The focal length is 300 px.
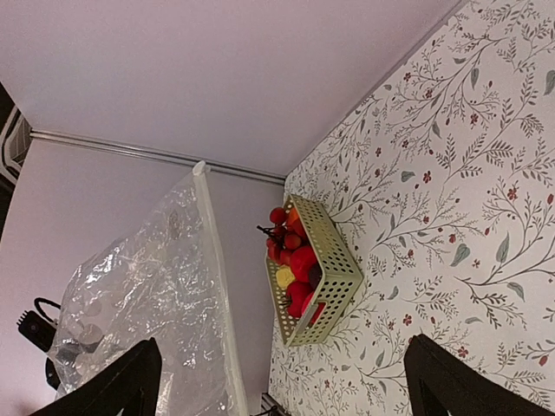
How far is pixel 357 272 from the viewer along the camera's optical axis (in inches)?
19.15

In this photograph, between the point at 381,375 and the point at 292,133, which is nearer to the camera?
the point at 381,375

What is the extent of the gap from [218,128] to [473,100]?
2.079 feet

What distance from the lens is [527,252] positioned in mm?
216

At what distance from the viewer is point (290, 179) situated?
3.084ft

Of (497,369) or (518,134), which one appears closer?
(497,369)

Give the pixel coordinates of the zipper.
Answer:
(216, 277)

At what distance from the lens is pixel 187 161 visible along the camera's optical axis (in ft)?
3.102

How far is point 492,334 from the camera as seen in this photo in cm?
23.2

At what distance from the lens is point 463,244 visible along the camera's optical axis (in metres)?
0.299

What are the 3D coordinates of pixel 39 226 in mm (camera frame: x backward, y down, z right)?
(-722, 63, -758)

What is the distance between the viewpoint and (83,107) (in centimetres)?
69.1

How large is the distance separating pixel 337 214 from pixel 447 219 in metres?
0.294

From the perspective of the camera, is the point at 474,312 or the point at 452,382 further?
the point at 474,312

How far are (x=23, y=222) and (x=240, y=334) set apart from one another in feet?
2.612

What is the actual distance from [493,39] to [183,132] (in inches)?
30.42

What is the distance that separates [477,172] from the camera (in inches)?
11.58

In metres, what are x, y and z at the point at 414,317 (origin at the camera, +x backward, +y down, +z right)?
(-0.351, 0.149, 0.182)
